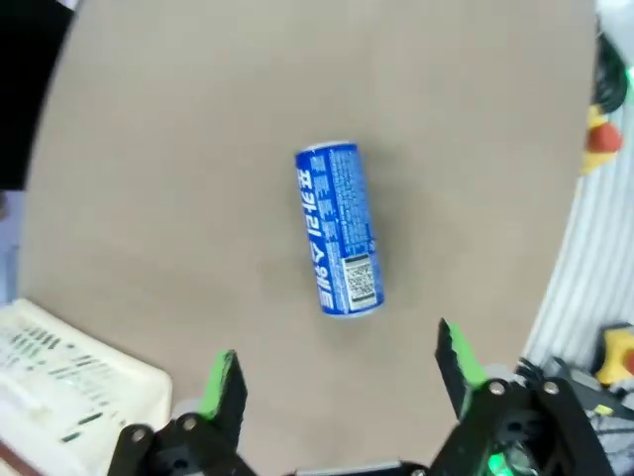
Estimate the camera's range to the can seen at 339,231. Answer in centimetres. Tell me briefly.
It's 26.2 cm away.

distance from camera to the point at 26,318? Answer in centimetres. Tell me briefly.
I'd estimate 33.0 cm.

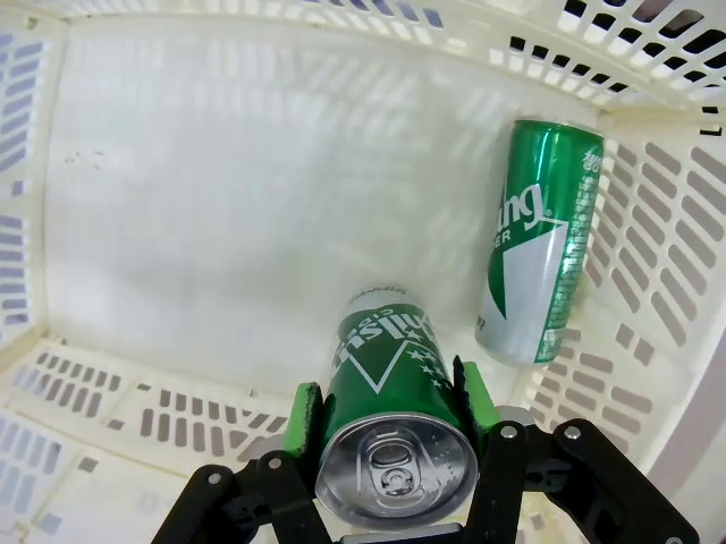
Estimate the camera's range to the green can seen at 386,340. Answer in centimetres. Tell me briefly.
It's 15.4 cm away.

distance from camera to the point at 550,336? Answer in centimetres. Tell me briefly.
I'd estimate 20.5 cm.

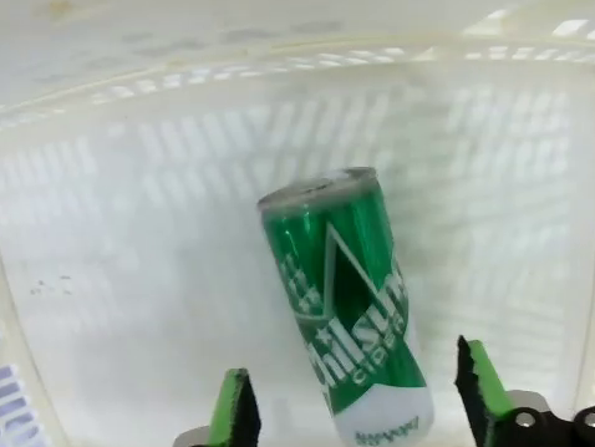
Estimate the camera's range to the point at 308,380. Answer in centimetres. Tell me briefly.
It's 24.6 cm away.

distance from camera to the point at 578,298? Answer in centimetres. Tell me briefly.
I'd estimate 22.1 cm.

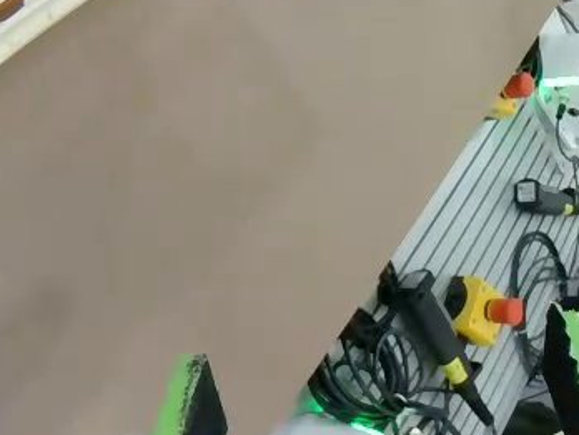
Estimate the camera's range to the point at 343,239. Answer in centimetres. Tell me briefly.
It's 52.8 cm away.

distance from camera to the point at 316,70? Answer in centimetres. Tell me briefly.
I'd estimate 51.0 cm.

